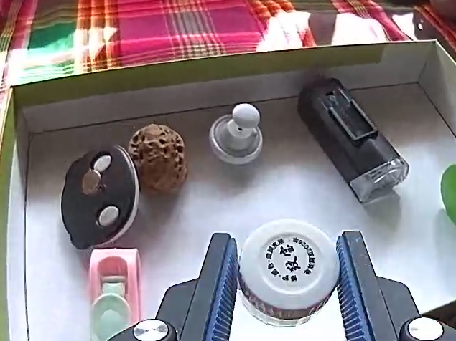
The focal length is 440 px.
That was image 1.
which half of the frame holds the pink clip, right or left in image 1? Left.
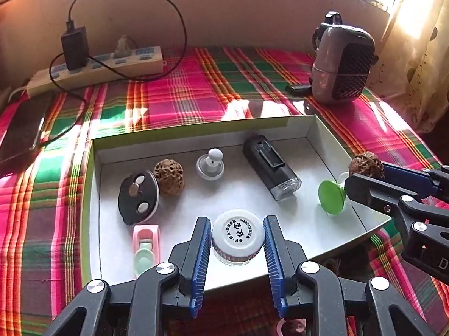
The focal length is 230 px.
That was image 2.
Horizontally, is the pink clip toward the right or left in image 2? Left.
